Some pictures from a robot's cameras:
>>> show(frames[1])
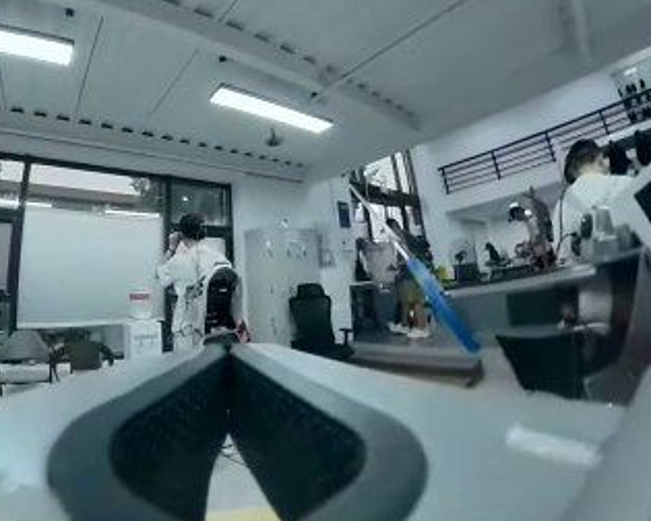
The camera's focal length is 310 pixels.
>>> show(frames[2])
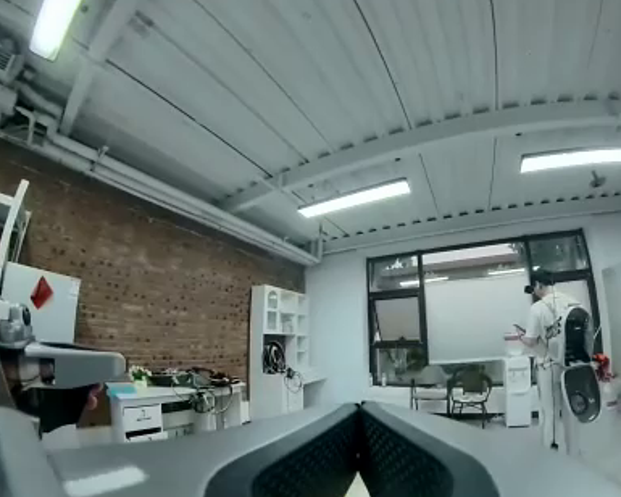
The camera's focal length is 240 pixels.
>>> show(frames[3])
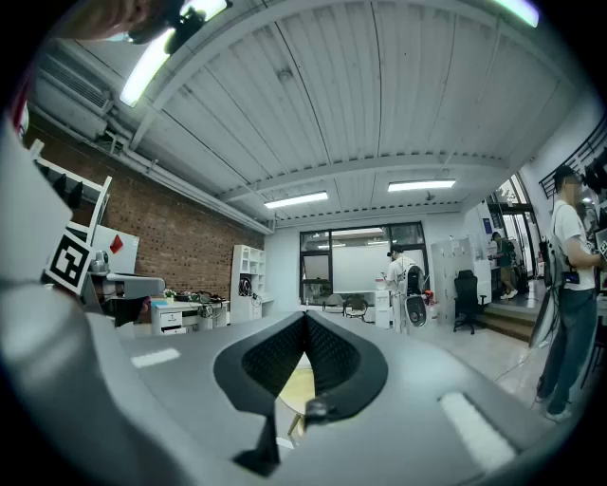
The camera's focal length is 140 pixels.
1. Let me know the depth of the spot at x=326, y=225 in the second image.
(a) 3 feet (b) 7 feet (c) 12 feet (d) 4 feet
(c)
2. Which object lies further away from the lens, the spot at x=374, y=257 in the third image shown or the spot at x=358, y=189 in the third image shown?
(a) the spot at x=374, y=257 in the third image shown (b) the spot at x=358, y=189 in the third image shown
(a)
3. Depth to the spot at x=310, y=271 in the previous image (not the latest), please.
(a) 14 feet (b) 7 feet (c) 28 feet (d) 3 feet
(a)
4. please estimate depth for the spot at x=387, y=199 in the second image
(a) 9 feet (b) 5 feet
(a)
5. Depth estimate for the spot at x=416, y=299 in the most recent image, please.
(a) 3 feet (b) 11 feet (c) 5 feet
(c)
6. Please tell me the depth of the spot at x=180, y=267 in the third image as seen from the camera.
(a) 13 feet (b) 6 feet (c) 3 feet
(b)
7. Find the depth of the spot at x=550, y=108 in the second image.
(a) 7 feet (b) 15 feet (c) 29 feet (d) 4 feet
(d)
